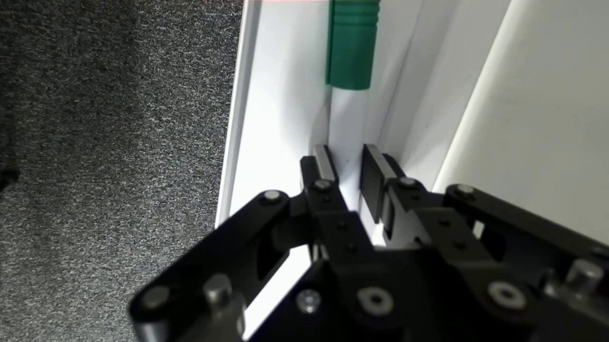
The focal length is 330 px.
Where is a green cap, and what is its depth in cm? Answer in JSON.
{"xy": [354, 13], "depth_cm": 13.4}
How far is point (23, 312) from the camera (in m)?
0.87
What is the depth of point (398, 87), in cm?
15.1
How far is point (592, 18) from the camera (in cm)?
31.9
